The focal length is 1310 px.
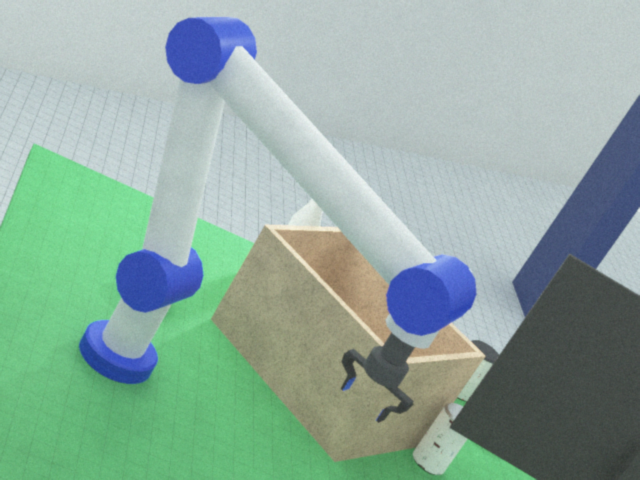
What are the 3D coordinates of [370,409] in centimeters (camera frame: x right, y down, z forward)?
(8.4, 28.3, 218.2)

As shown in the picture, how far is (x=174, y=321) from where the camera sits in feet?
7.707

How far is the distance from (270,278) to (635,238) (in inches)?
192.89

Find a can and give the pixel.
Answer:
(440,442)

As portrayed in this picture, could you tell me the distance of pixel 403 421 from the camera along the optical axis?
2.296m

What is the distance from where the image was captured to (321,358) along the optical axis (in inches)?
88.46

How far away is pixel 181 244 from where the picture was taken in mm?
2036

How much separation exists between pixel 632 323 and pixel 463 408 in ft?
1.065

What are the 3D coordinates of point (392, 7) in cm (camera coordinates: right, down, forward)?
(30.8, -98.7, 554.0)

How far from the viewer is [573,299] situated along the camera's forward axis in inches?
84.32

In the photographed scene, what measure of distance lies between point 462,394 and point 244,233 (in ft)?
6.547

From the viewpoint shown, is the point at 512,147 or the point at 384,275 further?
the point at 512,147

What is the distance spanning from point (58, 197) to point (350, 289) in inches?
23.29

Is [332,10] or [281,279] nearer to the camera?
[281,279]

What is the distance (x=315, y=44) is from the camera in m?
5.435

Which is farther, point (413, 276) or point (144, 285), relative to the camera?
point (144, 285)

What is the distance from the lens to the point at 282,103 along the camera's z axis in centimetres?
191.7

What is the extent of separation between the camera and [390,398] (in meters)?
2.203
